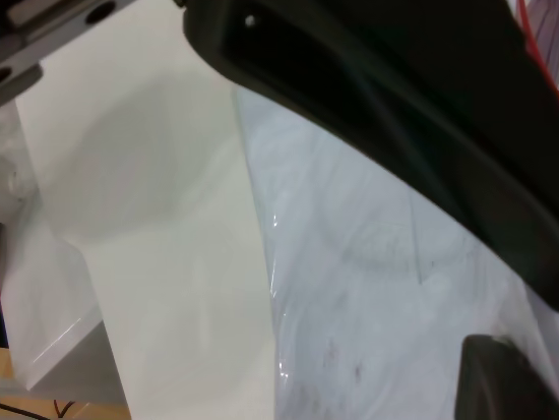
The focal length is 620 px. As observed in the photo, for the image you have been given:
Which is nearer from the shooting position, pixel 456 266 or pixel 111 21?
pixel 456 266

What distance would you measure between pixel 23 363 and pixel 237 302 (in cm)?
81.1

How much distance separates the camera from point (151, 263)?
398 millimetres

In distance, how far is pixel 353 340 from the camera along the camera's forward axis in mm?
299

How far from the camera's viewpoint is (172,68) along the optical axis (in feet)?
1.45

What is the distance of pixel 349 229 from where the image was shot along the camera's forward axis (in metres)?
0.32

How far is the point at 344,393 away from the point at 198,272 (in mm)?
121

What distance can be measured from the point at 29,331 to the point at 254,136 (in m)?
0.81

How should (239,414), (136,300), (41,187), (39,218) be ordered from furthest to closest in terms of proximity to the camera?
(39,218) → (41,187) → (136,300) → (239,414)

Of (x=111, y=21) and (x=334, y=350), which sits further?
(x=111, y=21)

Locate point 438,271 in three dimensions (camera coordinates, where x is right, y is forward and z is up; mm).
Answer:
(72, 282, -28)

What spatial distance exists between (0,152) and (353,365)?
3.511 ft

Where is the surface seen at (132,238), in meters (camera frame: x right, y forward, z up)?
(-0.099, 0.417, -0.019)

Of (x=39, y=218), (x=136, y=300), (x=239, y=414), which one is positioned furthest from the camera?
(x=39, y=218)

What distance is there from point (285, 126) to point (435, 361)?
0.524 ft

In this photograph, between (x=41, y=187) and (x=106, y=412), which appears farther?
(x=106, y=412)

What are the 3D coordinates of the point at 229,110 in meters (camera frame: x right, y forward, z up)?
(-0.032, 0.395, 0.064)

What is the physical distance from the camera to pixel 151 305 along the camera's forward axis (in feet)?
1.27

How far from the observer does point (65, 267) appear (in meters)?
1.02

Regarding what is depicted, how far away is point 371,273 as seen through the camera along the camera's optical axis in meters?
0.30

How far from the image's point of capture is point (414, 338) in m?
0.28

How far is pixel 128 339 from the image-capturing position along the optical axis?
392 mm

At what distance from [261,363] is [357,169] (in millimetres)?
114
